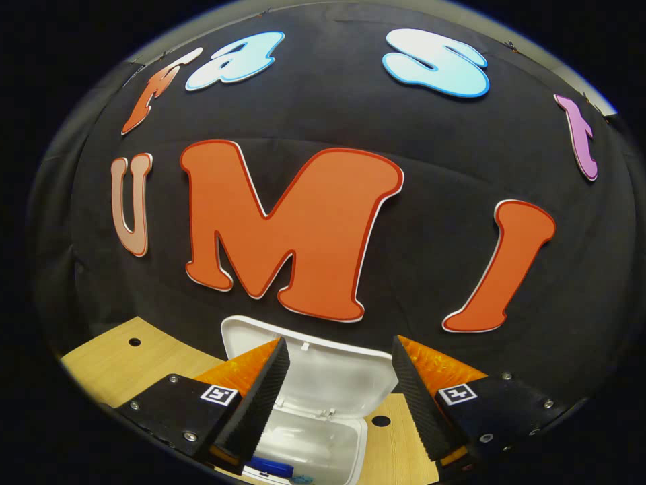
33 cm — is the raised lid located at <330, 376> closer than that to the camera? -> yep
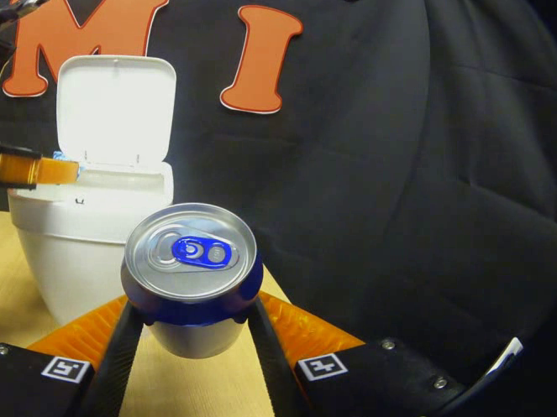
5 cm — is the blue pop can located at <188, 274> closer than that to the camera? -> nope
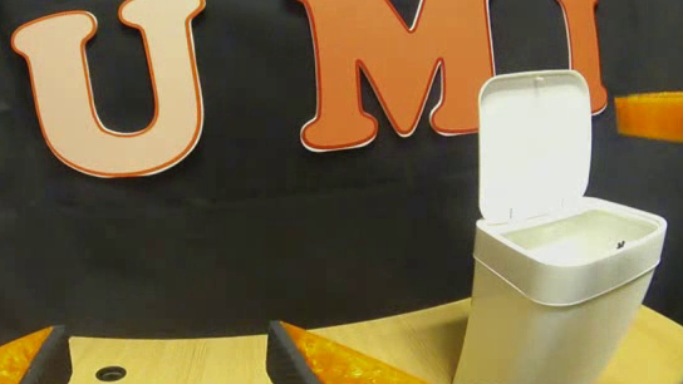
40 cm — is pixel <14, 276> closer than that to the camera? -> nope
